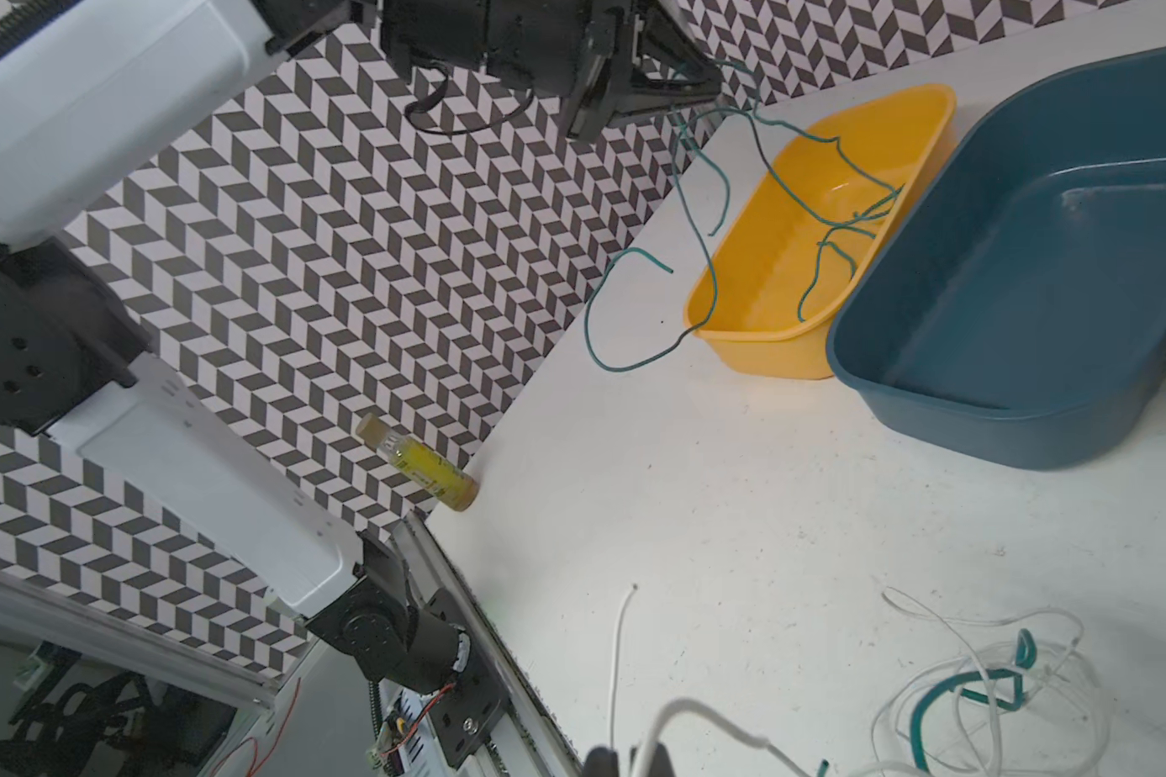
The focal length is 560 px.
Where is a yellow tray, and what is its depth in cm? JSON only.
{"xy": [891, 135], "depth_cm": 50.5}
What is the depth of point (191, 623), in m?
0.69
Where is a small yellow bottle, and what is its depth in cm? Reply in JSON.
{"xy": [387, 441], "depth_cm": 64.7}
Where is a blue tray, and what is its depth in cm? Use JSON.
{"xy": [998, 342], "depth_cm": 36.6}
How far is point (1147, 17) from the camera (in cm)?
44.3
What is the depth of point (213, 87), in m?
0.27
